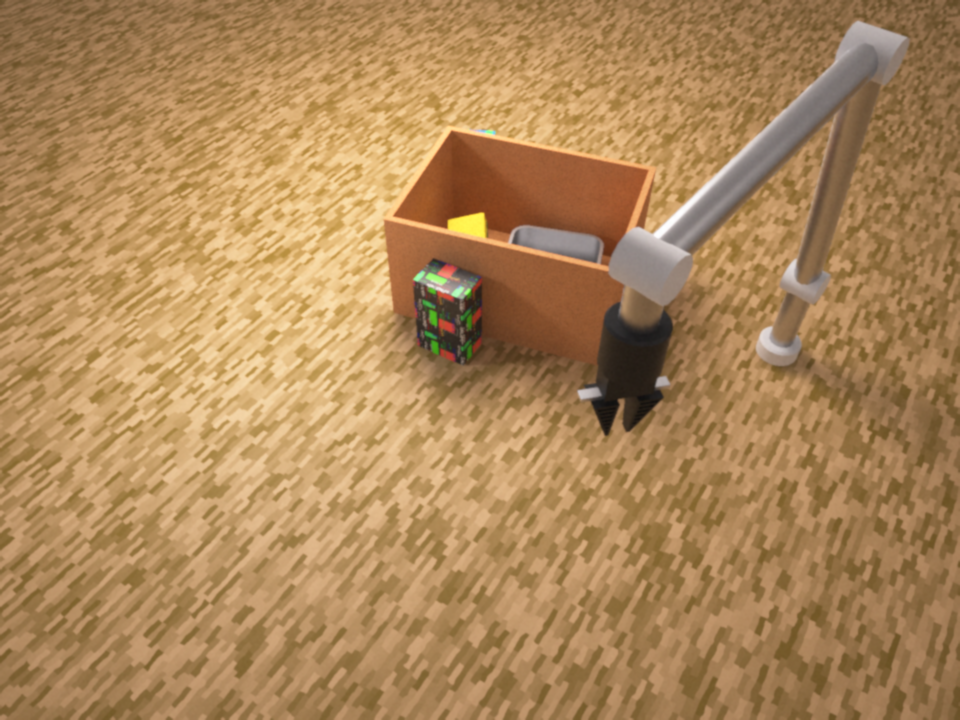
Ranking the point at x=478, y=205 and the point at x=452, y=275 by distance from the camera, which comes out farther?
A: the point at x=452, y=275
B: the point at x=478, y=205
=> B
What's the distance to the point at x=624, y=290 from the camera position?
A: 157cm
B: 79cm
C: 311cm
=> B
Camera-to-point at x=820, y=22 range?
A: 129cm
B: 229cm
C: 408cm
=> B
